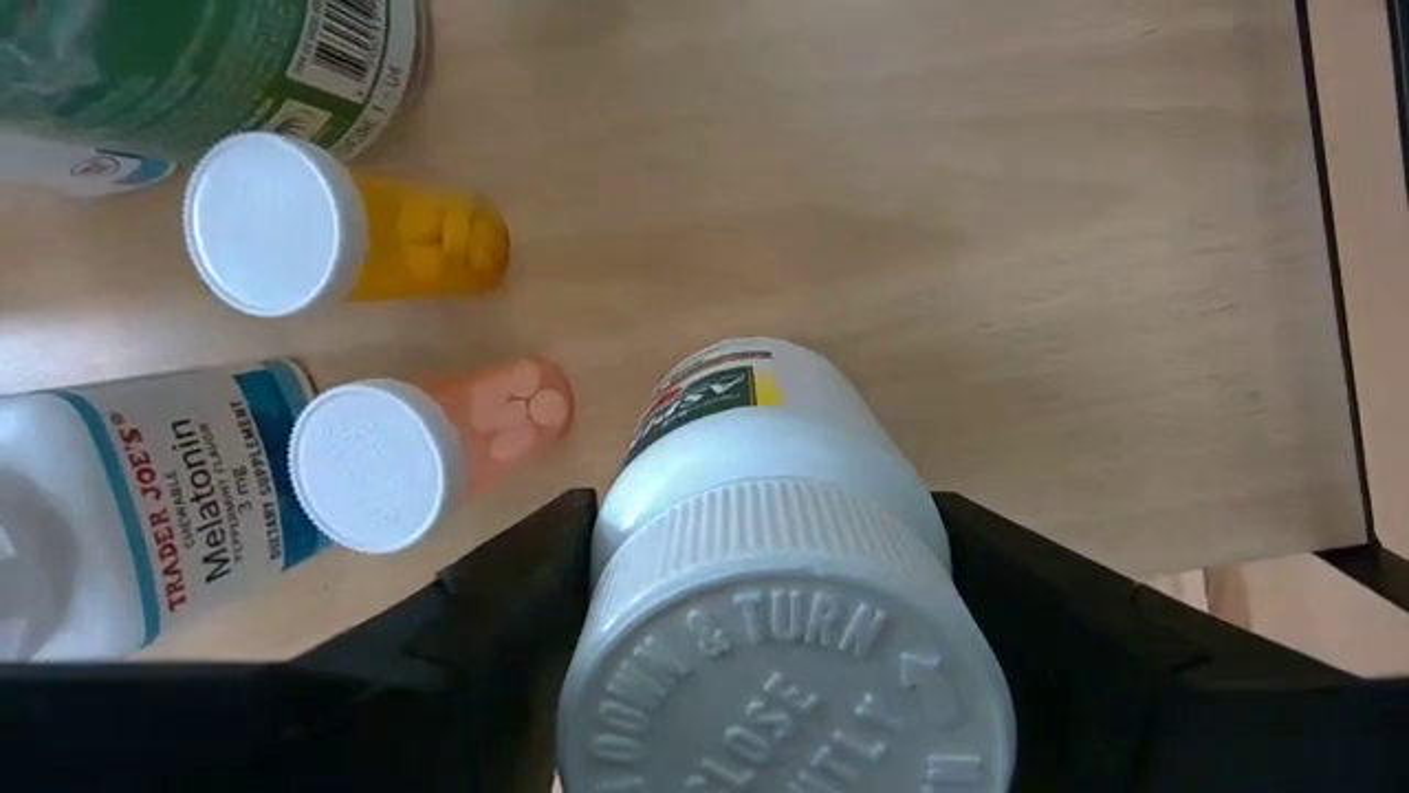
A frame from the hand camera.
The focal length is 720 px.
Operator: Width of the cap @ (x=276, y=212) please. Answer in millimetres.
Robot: 27
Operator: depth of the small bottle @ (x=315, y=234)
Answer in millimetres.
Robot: 103
